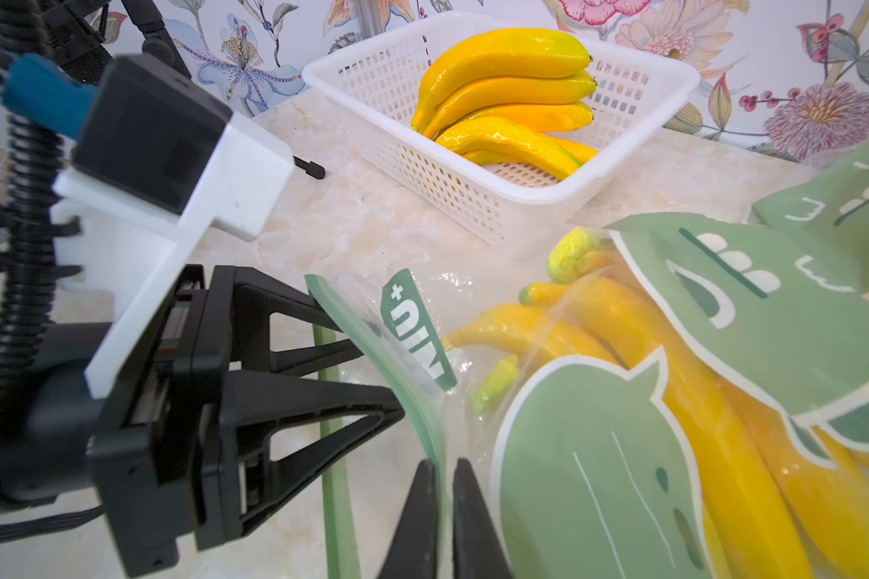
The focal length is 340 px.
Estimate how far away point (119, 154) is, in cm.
9.2
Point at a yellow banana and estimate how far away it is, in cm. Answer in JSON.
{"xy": [537, 53], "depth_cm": 32.4}
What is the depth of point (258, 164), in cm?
9.7
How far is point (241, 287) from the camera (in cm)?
16.0
